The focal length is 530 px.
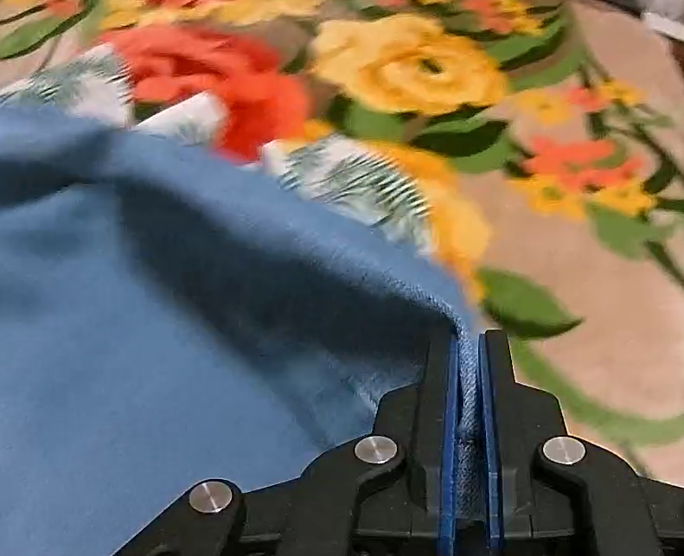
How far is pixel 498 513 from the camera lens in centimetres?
7.6

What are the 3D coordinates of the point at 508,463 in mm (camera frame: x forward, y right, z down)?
(83, 25, 30)

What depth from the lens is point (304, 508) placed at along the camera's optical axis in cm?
7.5

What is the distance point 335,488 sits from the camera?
0.079m

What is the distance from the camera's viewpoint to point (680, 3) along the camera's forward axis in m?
1.435

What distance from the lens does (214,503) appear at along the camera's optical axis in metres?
0.076

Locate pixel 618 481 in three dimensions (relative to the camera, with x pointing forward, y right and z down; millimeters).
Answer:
(72, 39, 32)

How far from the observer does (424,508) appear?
0.078 m

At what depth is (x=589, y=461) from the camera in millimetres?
77

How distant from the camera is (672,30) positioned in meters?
1.476

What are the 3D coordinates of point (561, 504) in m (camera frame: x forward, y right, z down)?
(0.075, 0.031, 0.036)

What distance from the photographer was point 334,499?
0.252 ft
